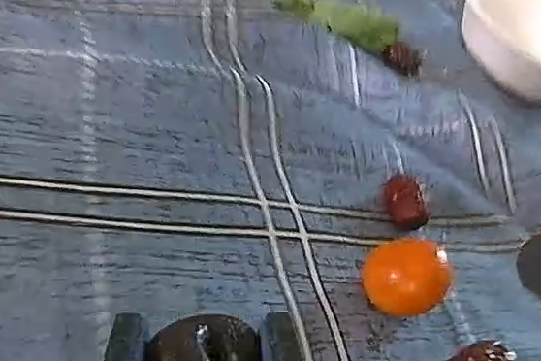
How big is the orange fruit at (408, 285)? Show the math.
Real size ~ 3.0 cm
Edge pixels: (397, 238), (416, 316)
Apparent size = sqrt((416 - 397)**2 + (316 - 238)**2) = 80 px
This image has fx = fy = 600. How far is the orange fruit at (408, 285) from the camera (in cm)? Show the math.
Depth = focal length * real size / apparent size = 600 * 3.0 / 80 = 22.5 cm
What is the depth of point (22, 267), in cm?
18.7
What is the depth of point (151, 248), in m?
0.21
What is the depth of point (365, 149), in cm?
28.5
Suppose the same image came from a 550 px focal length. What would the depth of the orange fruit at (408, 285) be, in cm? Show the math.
Depth = focal length * real size / apparent size = 550 * 3.0 / 80 = 20.6 cm
